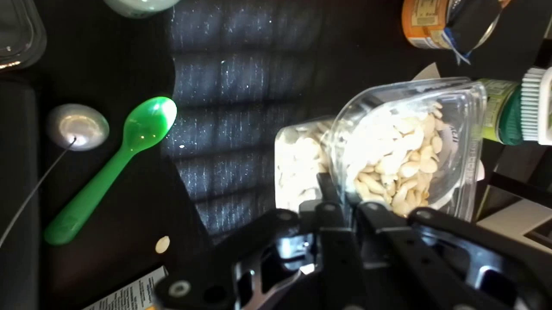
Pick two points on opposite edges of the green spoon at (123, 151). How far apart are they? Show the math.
Actual span ~ 15.6 cm
Endpoints: (48, 242), (169, 98)
Apparent span = sqrt((169 - 48)**2 + (242 - 98)**2) = 188 px
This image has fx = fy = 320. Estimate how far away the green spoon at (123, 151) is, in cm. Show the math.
Depth = focal length * actual span / apparent span = 320 * 15.6 / 188 = 26.6 cm
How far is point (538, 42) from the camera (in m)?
0.492
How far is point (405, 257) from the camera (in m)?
0.091
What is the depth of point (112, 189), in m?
0.287
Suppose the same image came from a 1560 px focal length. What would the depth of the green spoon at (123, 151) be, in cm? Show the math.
Depth = focal length * actual span / apparent span = 1560 * 15.6 / 188 = 129.4 cm
